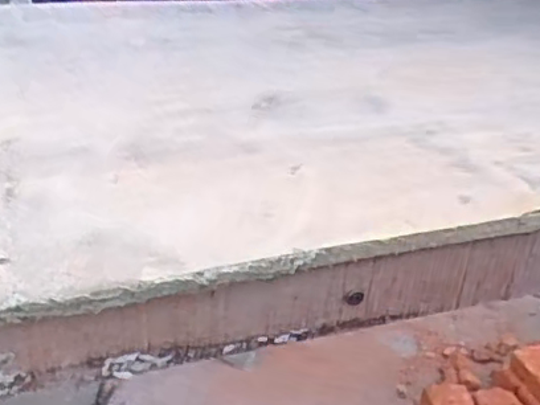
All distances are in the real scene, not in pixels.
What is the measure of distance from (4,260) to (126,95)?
0.543 feet

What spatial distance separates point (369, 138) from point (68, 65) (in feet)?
0.63

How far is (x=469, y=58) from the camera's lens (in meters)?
0.52

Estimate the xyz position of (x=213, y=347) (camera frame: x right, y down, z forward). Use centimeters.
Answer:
(-2.2, 5.6, 28.7)

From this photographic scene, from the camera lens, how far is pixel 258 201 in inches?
12.10

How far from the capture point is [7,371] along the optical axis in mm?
257

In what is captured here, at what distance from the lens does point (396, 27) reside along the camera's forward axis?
1.913ft

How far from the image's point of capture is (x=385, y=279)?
0.30 meters

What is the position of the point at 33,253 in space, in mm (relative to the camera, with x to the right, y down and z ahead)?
(-85, 18, 268)

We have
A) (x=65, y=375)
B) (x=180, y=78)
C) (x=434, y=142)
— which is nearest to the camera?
(x=65, y=375)

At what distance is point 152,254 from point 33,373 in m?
0.06

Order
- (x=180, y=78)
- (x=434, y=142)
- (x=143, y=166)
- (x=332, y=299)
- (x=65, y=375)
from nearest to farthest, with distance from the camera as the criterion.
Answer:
1. (x=65, y=375)
2. (x=332, y=299)
3. (x=143, y=166)
4. (x=434, y=142)
5. (x=180, y=78)

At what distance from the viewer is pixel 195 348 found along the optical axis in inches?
11.19

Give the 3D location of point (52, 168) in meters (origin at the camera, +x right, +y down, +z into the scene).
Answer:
(-0.094, -0.014, 0.325)

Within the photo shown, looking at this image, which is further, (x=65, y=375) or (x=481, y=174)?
(x=481, y=174)

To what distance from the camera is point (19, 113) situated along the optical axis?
0.37 meters

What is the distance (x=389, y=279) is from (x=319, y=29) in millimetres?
290

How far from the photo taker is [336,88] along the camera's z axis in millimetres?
439

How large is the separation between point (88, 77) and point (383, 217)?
0.693 feet

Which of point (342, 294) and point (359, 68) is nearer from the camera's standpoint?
point (342, 294)

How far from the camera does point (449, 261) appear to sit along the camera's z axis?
30.8 centimetres

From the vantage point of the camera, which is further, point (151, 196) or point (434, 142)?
point (434, 142)

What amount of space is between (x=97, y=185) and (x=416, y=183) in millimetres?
135
